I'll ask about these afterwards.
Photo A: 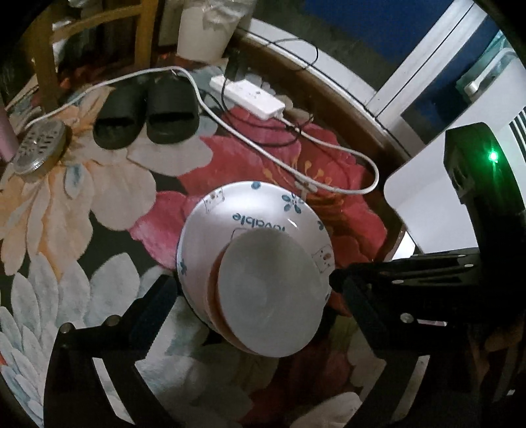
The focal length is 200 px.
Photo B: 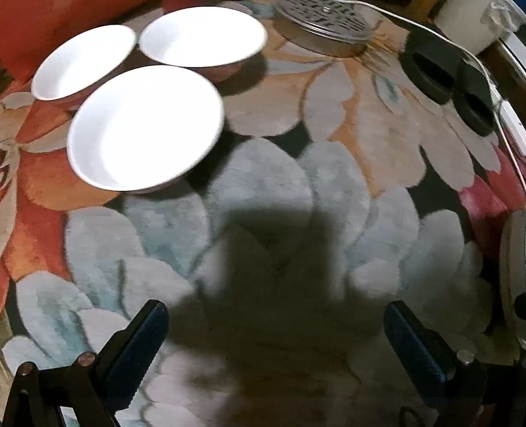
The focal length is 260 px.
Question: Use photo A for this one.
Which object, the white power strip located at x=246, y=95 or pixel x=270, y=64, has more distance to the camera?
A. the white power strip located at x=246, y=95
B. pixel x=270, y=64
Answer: B.

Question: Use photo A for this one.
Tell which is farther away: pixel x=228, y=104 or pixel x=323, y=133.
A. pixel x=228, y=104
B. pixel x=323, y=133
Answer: B.

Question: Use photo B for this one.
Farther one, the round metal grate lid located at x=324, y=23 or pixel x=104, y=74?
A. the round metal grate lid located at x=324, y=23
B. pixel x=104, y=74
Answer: A.

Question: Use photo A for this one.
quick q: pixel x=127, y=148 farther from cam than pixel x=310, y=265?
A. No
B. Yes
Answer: B.

